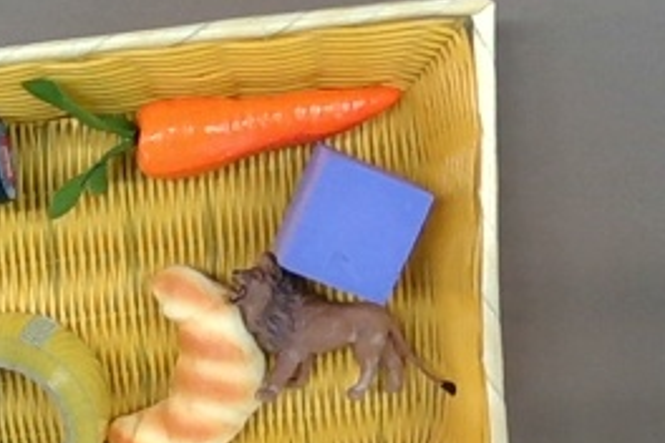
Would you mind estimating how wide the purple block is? For the purple block, the width is 0.064 m.
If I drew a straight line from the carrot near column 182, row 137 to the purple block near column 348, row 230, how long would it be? The real-world distance between the carrot near column 182, row 137 and the purple block near column 348, row 230 is approximately 0.099 m.
